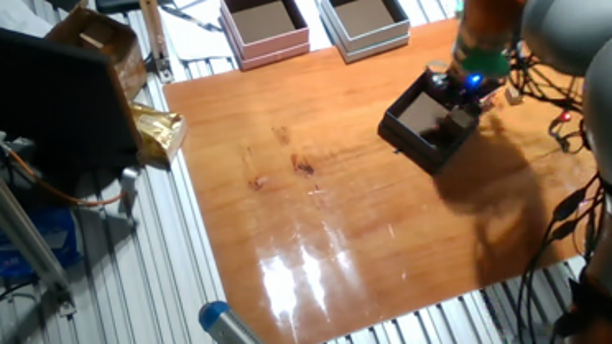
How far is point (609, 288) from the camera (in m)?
0.926
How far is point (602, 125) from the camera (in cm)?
79.0
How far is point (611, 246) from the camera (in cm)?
91.9
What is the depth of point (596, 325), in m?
0.941
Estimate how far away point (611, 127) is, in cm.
78.1
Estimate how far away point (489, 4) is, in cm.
109.7
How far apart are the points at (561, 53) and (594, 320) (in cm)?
33.8
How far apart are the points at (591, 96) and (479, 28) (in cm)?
41.1
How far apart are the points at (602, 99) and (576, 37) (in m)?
0.160
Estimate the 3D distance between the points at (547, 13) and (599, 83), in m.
0.191
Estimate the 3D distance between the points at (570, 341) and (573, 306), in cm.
4.5
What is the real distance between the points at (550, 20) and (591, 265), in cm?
31.6
